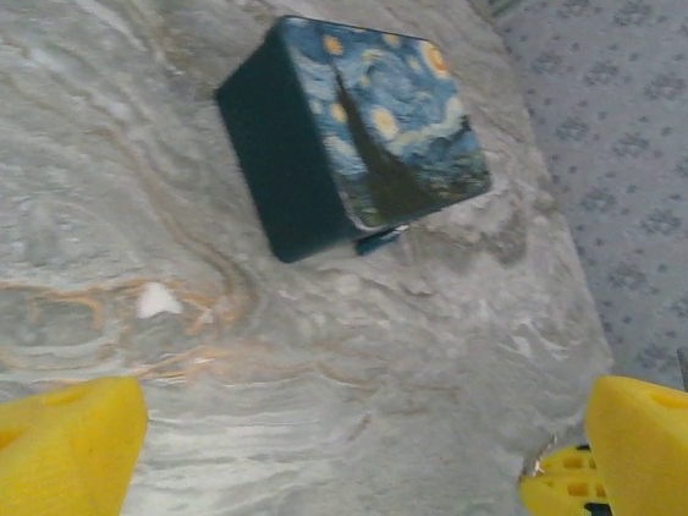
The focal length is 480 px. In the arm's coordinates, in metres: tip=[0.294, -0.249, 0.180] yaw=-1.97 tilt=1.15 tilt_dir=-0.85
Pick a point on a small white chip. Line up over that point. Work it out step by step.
Small white chip: pixel (154, 300)
Where the gripper would land: (88, 450)
Gap right in the picture ≈ 0.011 m
Gap up in the picture ≈ 0.069 m
Picture right, in the arm's axes = (cos(yaw), sin(yaw)) = (cos(-1.97), sin(-1.97)) = (-0.389, -0.921)
Picture up, in the arm's axes = (-sin(yaw), cos(yaw)) = (0.921, -0.389)
Move = gap right · picture right + gap up · picture up = 0.011 · (-0.389, -0.921) + 0.069 · (0.921, -0.389) = (0.059, -0.037) m
New position = tip + move = (0.294, -0.249) + (0.059, -0.037) = (0.353, -0.286) m
Length of the move = √(0.059² + (-0.037)²) = 0.070 m
Lined up before moving (within 0.02 m)? 0.070 ≥ 0.02, so no
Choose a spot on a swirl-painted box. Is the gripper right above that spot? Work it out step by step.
Swirl-painted box: pixel (364, 137)
Where the gripper would land: (88, 450)
Gap right in the picture ≈ 0.081 m
Gap up in the picture ≈ 0.164 m
Picture right, in the arm's axes = (cos(yaw), sin(yaw)) = (cos(-1.97), sin(-1.97)) = (-0.389, -0.921)
Picture up, in the arm's axes = (-sin(yaw), cos(yaw)) = (0.921, -0.389)
Move = gap right · picture right + gap up · picture up = 0.081 · (-0.389, -0.921) + 0.164 · (0.921, -0.389) = (0.120, -0.138) m
New position = tip + move = (0.294, -0.249) + (0.120, -0.138) = (0.414, -0.387) m
Length of the move = √(0.120² + (-0.138)²) = 0.183 m
Lined up (within 0.02 m)? 0.183 ≥ 0.02, so no
